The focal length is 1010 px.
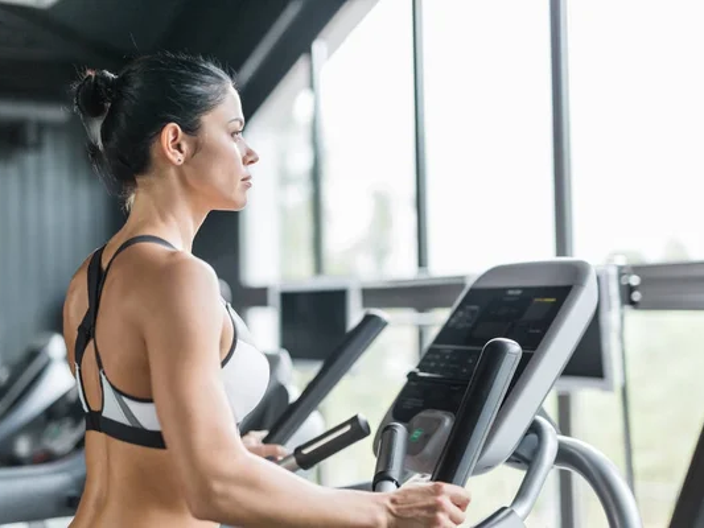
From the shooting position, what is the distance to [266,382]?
1.64 meters

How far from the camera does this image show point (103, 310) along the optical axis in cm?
152

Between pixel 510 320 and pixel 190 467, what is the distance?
656 mm

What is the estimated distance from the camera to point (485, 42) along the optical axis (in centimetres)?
337

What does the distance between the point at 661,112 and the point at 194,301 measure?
176cm

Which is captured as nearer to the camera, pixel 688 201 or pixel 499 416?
pixel 499 416

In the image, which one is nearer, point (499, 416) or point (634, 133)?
point (499, 416)

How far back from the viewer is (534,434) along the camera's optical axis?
1.62m

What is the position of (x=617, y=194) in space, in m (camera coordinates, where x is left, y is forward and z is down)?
(-0.74, 2.83, -0.19)

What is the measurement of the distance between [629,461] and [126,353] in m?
1.27

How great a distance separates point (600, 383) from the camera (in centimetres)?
198

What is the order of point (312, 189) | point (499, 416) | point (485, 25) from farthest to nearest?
point (312, 189) → point (485, 25) → point (499, 416)

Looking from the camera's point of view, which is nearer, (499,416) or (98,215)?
(499,416)

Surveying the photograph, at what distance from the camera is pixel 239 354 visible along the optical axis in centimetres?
154

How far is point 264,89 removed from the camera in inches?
187

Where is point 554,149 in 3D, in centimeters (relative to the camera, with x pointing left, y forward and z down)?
(-57, 287, -32)

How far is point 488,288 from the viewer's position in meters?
1.86

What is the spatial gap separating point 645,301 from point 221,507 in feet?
5.03

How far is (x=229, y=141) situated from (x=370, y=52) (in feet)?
8.06

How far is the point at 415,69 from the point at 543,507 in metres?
1.60

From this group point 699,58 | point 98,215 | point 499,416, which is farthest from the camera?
point 98,215

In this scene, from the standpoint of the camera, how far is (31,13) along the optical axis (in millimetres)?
5560

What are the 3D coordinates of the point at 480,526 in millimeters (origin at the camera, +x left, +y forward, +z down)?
(-166, 1311, 340)
